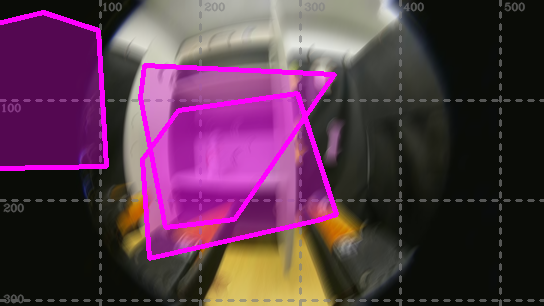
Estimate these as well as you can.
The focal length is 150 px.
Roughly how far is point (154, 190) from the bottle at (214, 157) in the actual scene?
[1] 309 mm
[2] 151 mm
[1] 309 mm
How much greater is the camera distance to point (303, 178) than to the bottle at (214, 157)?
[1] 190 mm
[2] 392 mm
[2] 392 mm
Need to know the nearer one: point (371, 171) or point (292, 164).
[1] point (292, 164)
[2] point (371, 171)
[1] point (292, 164)
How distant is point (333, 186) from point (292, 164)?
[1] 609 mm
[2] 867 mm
[2] 867 mm
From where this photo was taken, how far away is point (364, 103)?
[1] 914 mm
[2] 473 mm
[1] 914 mm
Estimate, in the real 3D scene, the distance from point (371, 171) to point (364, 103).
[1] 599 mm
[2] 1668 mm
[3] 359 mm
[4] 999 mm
[1] 599 mm
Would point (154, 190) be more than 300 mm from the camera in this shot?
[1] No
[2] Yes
[2] Yes
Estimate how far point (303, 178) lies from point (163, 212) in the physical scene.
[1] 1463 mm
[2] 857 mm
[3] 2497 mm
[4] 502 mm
[2] 857 mm
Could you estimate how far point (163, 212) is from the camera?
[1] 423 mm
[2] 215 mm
[1] 423 mm
